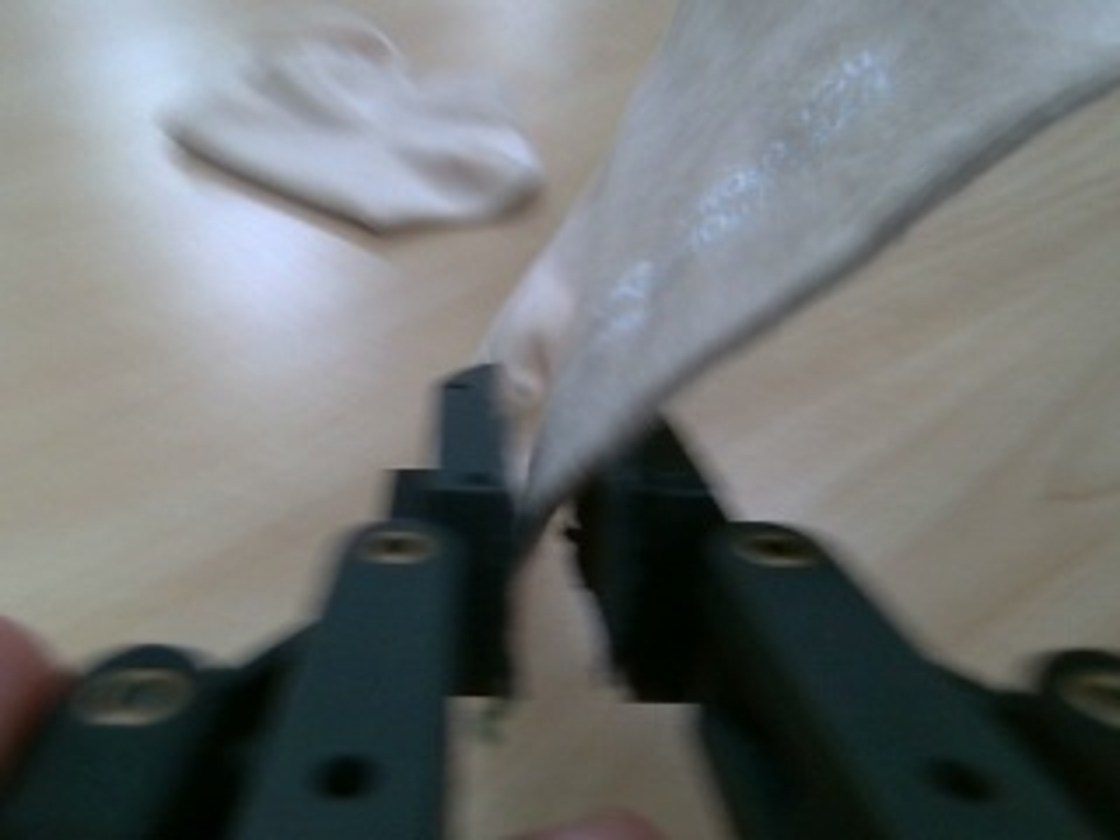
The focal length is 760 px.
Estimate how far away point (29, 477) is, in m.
0.167
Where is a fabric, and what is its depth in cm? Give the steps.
Position in the image: (404, 152)
Opposite edges: (237, 70), (526, 196)
Span in the image = sqrt((526 - 237)^2 + (196 - 70)^2) = 315 px
Actual span ≈ 10.6 cm
Depth = focal length * actual span / span in the image = 760 * 10.6 / 315 = 25.6 cm
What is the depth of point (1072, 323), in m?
0.197
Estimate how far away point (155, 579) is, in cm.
15.1
